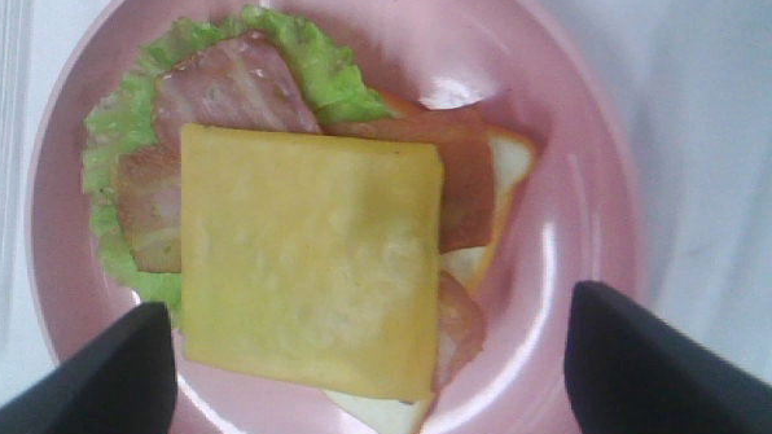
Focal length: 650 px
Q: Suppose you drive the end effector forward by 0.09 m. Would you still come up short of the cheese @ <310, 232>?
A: no
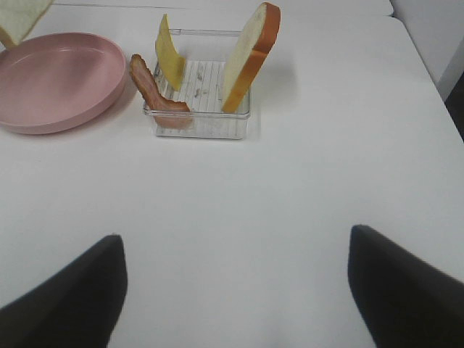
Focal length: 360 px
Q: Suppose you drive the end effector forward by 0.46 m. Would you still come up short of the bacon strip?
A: no
